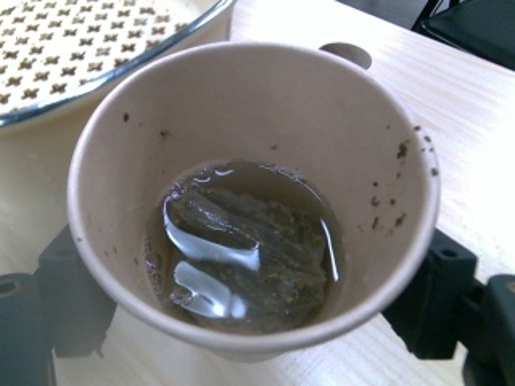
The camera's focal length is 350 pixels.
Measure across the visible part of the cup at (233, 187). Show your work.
Real size ≈ 7.0 cm
Opposite edges: (85, 128), (418, 262)
Size in pixels = √((418 − 85)² + (262 − 128)²) = 359 px
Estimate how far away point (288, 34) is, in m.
0.344
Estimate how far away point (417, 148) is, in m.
0.069
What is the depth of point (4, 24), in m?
0.173
